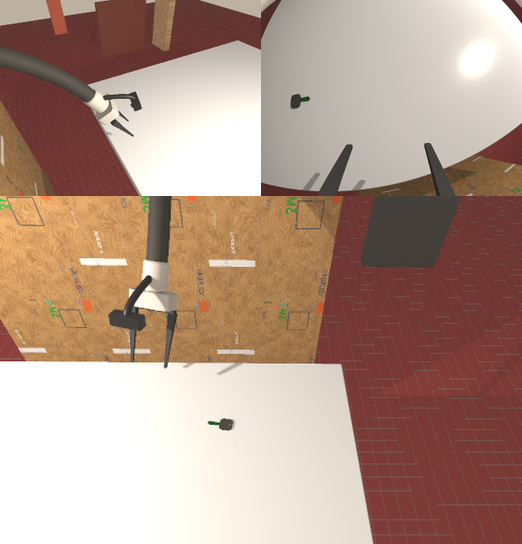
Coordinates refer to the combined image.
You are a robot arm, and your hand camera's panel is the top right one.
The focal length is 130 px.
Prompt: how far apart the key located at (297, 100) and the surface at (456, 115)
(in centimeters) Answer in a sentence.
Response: Measured point to point, the key located at (297, 100) and the surface at (456, 115) are 27.5 cm apart.

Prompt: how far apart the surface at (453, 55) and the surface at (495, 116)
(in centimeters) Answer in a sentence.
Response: Measured point to point, the surface at (453, 55) and the surface at (495, 116) are 13.4 cm apart.

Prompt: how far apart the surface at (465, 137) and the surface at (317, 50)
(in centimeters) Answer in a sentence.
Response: Measured point to point, the surface at (465, 137) and the surface at (317, 50) are 31.4 cm apart.

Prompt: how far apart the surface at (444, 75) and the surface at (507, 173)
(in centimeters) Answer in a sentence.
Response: Measured point to point, the surface at (444, 75) and the surface at (507, 173) are 68.1 cm apart.

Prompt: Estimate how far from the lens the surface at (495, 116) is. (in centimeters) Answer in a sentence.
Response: The surface at (495, 116) lies at roughly 17.1 cm from the camera.

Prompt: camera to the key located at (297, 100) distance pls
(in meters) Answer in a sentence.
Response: The estimated depth of the key located at (297, 100) from the camera is 0.192 m.

